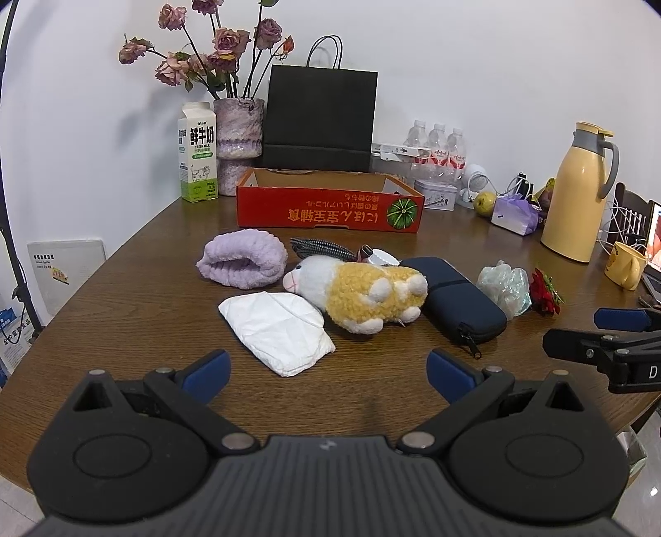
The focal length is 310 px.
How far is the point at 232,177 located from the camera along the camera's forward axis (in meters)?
0.677

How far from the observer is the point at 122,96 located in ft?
2.013

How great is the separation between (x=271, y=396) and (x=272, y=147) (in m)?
0.601

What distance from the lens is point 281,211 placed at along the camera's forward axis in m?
0.494

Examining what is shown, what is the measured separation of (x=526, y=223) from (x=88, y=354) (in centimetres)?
82.0

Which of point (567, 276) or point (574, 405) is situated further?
point (567, 276)

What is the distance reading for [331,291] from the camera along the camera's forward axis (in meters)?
0.257

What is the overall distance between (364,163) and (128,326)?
2.000 ft

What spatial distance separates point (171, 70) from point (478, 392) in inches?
26.27

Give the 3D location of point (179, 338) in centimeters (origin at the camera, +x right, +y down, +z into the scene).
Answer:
(-13.2, 5.6, 24.4)

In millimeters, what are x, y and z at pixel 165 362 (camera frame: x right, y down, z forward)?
(-132, 70, 216)

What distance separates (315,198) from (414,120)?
48.6 cm

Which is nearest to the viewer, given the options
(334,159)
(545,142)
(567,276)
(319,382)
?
(319,382)

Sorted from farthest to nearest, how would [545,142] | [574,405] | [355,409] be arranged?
[545,142] → [355,409] → [574,405]

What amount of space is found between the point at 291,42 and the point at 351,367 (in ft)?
1.912

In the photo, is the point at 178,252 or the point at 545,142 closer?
the point at 178,252

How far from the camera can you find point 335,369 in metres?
0.234

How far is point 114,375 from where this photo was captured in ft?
0.632

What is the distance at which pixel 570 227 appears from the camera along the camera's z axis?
509 mm

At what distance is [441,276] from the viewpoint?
0.323 meters

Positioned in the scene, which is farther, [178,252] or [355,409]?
[178,252]

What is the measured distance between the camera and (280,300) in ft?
0.941

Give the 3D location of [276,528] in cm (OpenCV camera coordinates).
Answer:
(-0.8, 4.0, 3.6)
